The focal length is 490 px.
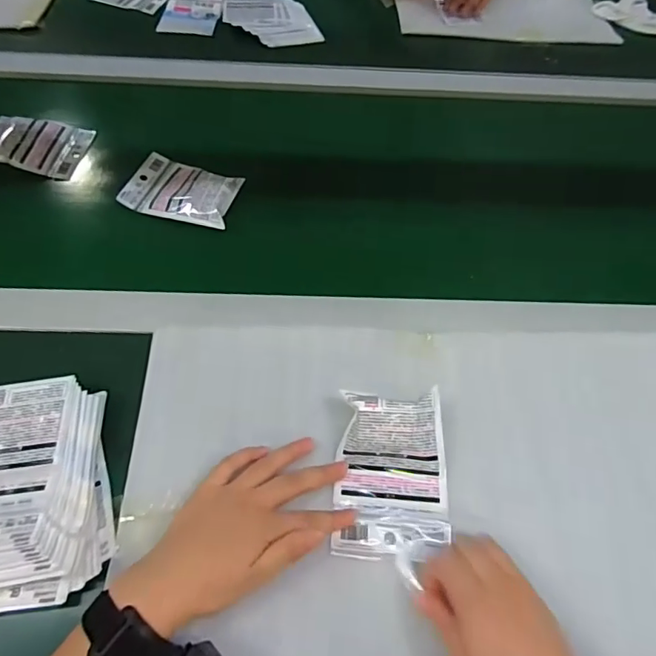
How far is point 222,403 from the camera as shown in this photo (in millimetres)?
489

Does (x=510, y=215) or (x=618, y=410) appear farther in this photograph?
(x=510, y=215)

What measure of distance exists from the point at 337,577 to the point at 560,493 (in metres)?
0.211

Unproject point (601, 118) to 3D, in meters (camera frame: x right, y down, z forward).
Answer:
(0.391, -0.301, 0.678)

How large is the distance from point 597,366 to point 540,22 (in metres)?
0.714

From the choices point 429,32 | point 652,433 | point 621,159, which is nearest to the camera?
point 652,433

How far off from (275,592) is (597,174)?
2.205ft

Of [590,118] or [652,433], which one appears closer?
[652,433]

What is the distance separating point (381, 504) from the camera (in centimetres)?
44.2

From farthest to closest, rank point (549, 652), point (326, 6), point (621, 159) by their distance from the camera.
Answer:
point (326, 6) → point (621, 159) → point (549, 652)

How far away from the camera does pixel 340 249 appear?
0.878 m

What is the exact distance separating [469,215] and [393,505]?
0.547 metres

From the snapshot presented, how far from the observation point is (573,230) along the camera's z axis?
2.419ft

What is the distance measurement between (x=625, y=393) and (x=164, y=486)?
0.433 m

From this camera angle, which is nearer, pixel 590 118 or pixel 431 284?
pixel 590 118

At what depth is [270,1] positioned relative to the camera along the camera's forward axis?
32.81 inches

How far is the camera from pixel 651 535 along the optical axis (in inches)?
17.66

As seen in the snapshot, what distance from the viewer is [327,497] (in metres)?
0.439

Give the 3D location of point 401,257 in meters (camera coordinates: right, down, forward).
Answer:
(0.132, -0.130, 0.876)

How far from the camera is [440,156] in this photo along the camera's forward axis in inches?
32.43

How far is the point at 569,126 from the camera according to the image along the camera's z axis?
71.3 cm

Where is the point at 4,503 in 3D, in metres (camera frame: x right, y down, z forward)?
(-0.255, 0.136, 0.407)

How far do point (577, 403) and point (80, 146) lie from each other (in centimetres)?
67.9
